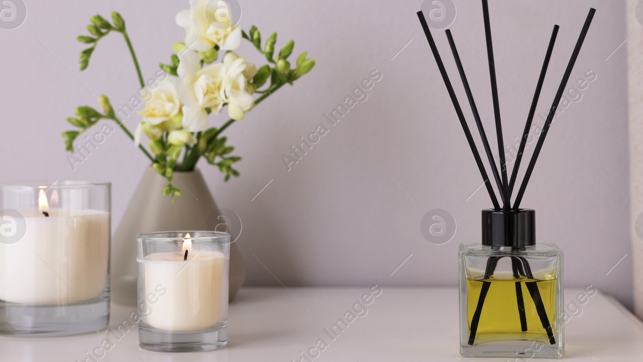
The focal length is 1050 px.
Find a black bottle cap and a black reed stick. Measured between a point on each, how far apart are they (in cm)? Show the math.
Black bottle cap: pixel (508, 228), depth ~ 63.8 cm
Black reed stick: pixel (494, 100), depth ~ 66.9 cm
Gap across the image ~ 7.8 cm
Depth gap = 66.9 - 63.8 = 3.1 cm
Straight-line distance = sqrt(gap across the image**2 + depth gap**2) = sqrt(7.8**2 + 3.1**2) = 8.4 cm
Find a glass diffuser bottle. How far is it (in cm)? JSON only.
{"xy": [508, 232], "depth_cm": 63.9}
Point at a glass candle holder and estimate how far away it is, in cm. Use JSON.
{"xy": [47, 258], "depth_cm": 68.6}
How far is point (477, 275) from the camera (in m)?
0.64
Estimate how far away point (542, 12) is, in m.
0.86
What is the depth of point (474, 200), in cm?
86.3
